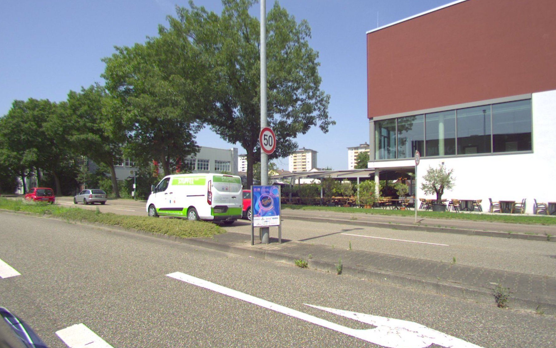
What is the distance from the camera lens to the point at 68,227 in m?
11.1

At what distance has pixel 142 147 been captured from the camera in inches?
1252

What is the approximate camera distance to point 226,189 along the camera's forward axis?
10388 mm

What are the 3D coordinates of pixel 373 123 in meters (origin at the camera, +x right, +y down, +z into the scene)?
(7.87, -4.02, 25.73)

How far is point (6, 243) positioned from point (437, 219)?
52.7 ft

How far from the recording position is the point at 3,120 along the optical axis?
152 feet

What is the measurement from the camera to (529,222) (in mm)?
12678

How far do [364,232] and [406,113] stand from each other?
15.8m

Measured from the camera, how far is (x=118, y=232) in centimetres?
941

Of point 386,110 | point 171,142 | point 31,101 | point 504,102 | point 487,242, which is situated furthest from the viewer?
point 31,101

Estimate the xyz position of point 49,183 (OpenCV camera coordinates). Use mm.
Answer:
(-43344, 1768, 57600)

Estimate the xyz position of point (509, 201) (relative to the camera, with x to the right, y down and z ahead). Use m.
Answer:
(13.86, 1.60, 18.90)

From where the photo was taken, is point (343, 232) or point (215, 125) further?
point (215, 125)

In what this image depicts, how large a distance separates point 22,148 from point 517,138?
6777cm

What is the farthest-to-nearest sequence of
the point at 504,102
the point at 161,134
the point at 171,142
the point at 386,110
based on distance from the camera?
the point at 161,134, the point at 171,142, the point at 386,110, the point at 504,102

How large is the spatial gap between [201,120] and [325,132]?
938cm

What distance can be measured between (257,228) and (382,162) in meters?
16.6

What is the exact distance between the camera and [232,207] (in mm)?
10271

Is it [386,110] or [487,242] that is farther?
[386,110]

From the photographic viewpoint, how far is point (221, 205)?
34.1 ft

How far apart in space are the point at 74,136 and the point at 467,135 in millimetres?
42938

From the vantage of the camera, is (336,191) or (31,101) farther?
(31,101)

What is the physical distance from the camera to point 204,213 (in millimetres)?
10938
